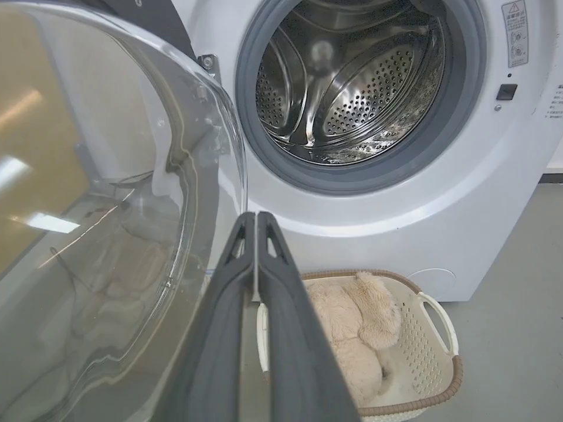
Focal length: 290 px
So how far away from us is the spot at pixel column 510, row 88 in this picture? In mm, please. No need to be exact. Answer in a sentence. It's about 396 millimetres away.
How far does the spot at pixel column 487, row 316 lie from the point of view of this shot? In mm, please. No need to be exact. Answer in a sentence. Its depth is about 663 millimetres.
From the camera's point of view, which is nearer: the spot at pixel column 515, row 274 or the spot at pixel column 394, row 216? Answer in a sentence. That would be the spot at pixel column 394, row 216.
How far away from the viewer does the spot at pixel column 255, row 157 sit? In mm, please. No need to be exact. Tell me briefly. Roughly 463 millimetres from the viewpoint.
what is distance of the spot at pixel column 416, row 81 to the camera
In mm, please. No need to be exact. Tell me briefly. Looks like 687 millimetres.
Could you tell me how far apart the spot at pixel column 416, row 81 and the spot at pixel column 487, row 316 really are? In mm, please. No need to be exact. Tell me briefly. Around 564 millimetres.
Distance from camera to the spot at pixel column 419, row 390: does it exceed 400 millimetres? Yep.
